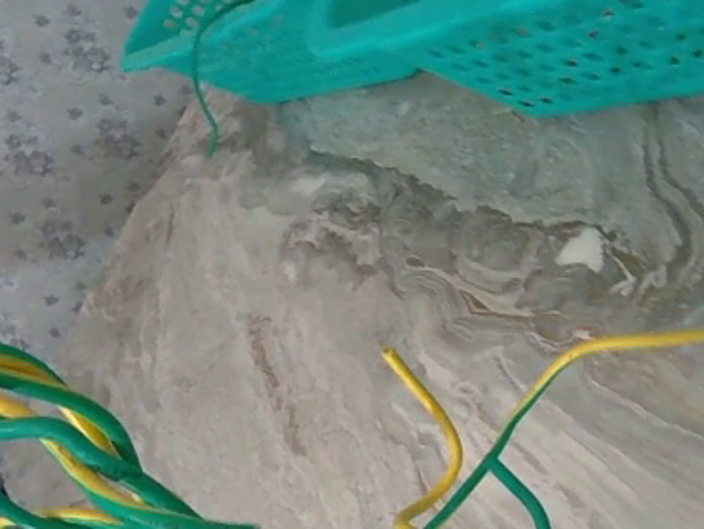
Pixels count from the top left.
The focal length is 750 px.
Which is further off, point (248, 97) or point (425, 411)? point (248, 97)
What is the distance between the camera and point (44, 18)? 709 millimeters
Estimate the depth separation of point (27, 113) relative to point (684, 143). 432 millimeters
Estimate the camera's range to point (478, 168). 359 millimeters
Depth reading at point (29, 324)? 731 millimeters
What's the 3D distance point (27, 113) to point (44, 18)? 90 millimeters
